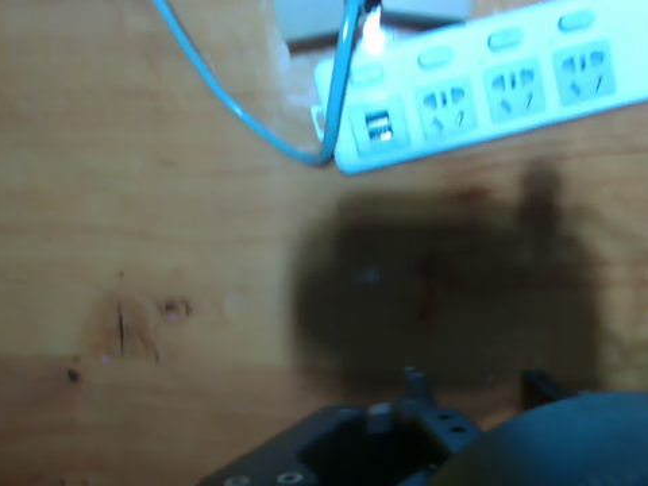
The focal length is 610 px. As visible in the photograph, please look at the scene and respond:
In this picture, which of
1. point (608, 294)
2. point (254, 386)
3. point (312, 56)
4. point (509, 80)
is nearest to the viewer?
point (509, 80)

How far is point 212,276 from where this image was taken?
1.413 feet

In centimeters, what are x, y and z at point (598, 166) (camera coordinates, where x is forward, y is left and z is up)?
(39.7, -18.3, 5.1)

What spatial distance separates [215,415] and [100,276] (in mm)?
129

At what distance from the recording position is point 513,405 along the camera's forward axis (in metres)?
0.442

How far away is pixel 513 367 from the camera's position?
435mm

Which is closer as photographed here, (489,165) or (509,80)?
(509,80)

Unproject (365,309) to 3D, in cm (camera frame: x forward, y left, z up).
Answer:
(43.0, -2.9, -4.7)

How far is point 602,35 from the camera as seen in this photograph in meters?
0.349

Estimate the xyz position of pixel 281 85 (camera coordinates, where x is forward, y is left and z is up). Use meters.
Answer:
(0.397, 0.027, 0.101)

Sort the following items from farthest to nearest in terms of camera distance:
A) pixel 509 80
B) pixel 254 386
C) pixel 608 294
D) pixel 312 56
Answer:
pixel 254 386
pixel 608 294
pixel 312 56
pixel 509 80

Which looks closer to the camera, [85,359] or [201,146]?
[201,146]

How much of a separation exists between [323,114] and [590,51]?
0.167m

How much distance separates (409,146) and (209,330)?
7.57 inches

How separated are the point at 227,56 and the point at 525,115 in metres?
0.191

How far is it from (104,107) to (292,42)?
0.455ft

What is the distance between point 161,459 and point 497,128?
341 mm

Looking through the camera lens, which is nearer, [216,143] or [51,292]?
[216,143]

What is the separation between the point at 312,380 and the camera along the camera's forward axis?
1.464 ft

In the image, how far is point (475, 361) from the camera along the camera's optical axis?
1.428ft

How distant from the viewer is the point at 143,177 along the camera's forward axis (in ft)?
1.366

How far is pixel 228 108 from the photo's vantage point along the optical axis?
0.402 meters

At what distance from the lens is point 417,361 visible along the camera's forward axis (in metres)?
0.438
